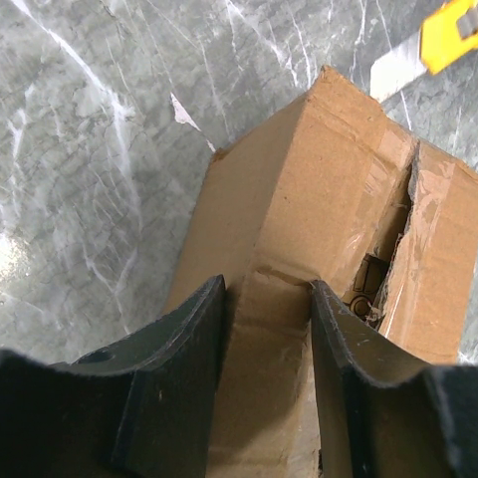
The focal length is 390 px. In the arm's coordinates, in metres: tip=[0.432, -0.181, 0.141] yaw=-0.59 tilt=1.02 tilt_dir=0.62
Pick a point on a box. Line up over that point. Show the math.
Box: pixel (307, 198)
Going straight down, the gripper lands at: (269, 287)
Gap right in the picture ≈ 0.009 m
Gap up in the picture ≈ 0.033 m
Picture right, in the arm's axes = (cos(yaw), sin(yaw)) = (cos(-0.59), sin(-0.59)) = (0.831, -0.556)
Picture up, in the arm's axes = (-sin(yaw), cos(yaw)) = (0.556, 0.831)
Move = gap right · picture right + gap up · picture up = 0.009 · (0.831, -0.556) + 0.033 · (0.556, 0.831) = (0.026, 0.022) m
Goal = tip + move = (0.432, -0.181) + (0.026, 0.022) = (0.458, -0.159) m
Length of the move = √(0.026² + 0.022²) = 0.034 m
Lined up to begin with (within 0.02 m)? 0.034 ≥ 0.02, so no
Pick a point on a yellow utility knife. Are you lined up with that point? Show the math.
Yellow utility knife: pixel (461, 27)
Going straight down, the gripper lands at: (269, 287)
Gap right in the picture ≈ 0.075 m
Gap up in the picture ≈ 0.111 m
Picture right, in the arm's axes = (cos(yaw), sin(yaw)) = (cos(-0.59), sin(-0.59)) = (0.831, -0.556)
Picture up, in the arm's axes = (-sin(yaw), cos(yaw)) = (0.556, 0.831)
Move = gap right · picture right + gap up · picture up = 0.075 · (0.831, -0.556) + 0.111 · (0.556, 0.831) = (0.124, 0.051) m
Goal = tip + move = (0.432, -0.181) + (0.124, 0.051) = (0.556, -0.130) m
Length of the move = √(0.124² + 0.051²) = 0.134 m
Lined up (within 0.02 m)? 0.134 ≥ 0.02, so no
